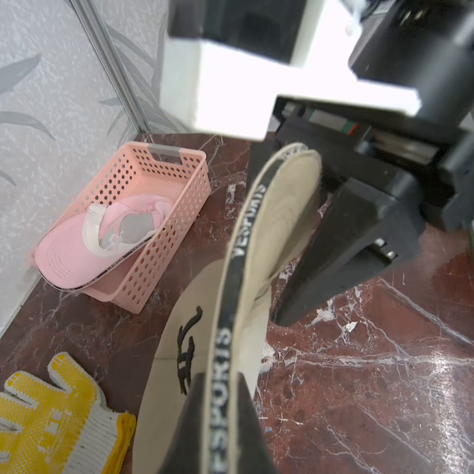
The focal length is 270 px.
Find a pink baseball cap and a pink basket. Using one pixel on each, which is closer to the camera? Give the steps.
Pink baseball cap: at (91, 242), depth ≈ 45.7 cm
Pink basket: at (147, 168), depth ≈ 59.7 cm
Compare the depths: 45.7 < 59.7
Closer: pink baseball cap
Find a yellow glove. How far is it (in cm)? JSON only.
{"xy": [60, 433], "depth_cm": 34.5}
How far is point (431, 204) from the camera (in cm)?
10.7
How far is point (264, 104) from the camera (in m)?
0.075
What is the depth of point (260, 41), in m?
0.067
